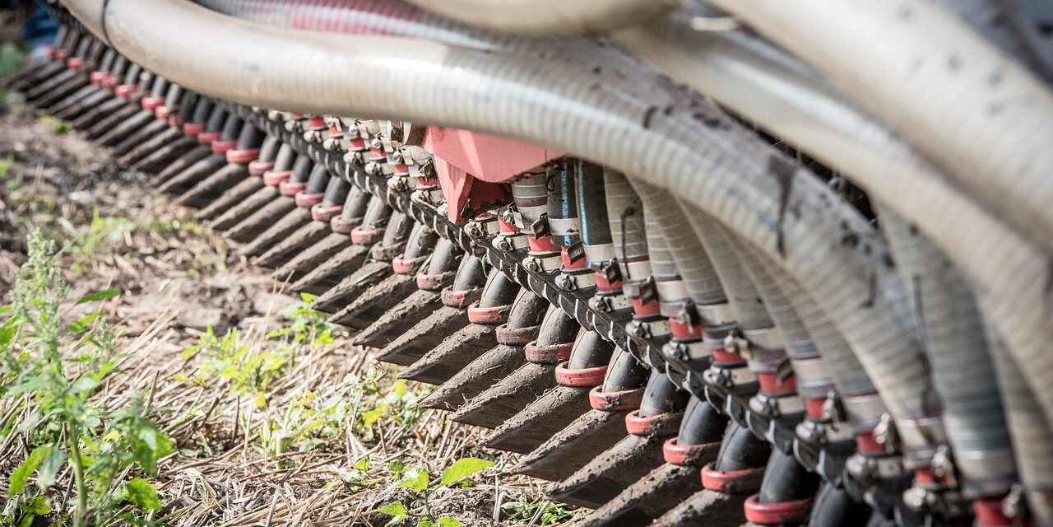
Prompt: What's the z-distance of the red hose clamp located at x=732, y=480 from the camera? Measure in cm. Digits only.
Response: 177

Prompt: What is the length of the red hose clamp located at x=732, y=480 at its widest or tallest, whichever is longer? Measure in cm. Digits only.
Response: 6

